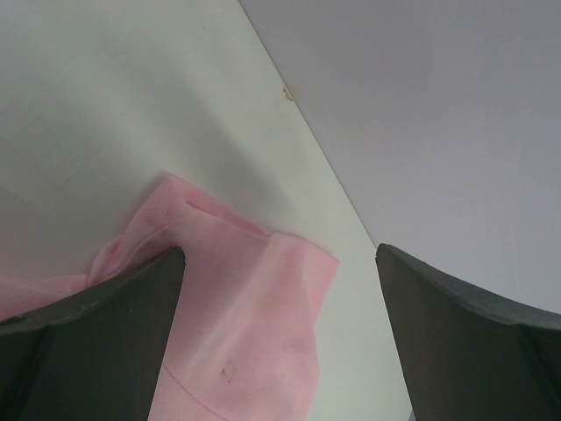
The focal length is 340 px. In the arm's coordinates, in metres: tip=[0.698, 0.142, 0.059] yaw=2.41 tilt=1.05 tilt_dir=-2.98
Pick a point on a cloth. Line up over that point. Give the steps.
Cloth: at (240, 361)
Spot straight below the gripper: (239, 246)
Gap right in the image ~ 0.000 m
Gap up in the image ~ -0.061 m
Image right, in the arm's axes = (cos(yaw), sin(yaw)) = (cos(2.41), sin(2.41)) = (-0.744, 0.668)
Image up, in the arm's axes = (-sin(yaw), cos(yaw)) = (-0.668, -0.744)
Move = gap right * image right + gap up * image up = 0.000 * (-0.744, 0.668) + (-0.061) * (-0.668, -0.744) = (0.041, 0.045) m
New position = tip + move = (0.698, 0.142) + (0.041, 0.045) = (0.739, 0.187) m
Distance to move = sqrt(0.041**2 + 0.045**2) = 0.061 m
Already lined up (within 0.02 m)? 0.061 >= 0.02, so no
